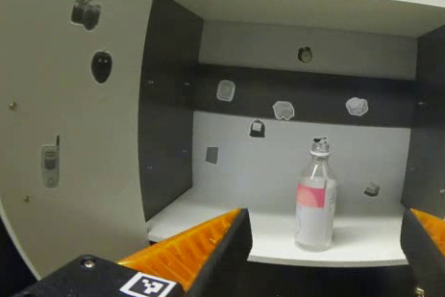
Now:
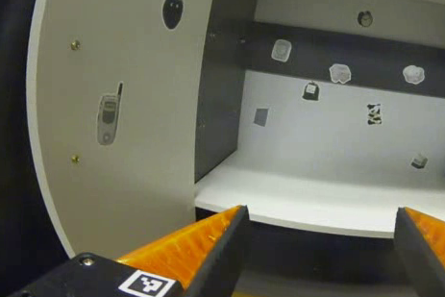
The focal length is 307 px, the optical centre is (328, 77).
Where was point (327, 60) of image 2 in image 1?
[270, 97]
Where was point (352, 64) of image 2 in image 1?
[295, 100]
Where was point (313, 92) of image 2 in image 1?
[259, 130]
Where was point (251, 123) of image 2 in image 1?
[203, 161]
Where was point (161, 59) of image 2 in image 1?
[96, 110]
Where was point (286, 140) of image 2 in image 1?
[239, 176]
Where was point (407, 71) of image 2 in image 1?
[350, 104]
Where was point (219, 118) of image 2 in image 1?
[168, 158]
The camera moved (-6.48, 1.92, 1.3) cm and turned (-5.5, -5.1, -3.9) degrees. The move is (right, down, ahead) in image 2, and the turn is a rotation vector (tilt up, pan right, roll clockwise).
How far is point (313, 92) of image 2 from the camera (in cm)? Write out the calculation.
Same point in image 1: (259, 130)
Lens distortion: too large to triangulate
Depth by eye ~ 64.2 cm
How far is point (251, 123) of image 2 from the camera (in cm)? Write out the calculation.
Same point in image 1: (203, 161)
Lens distortion: too large to triangulate
Depth by eye ~ 65.4 cm
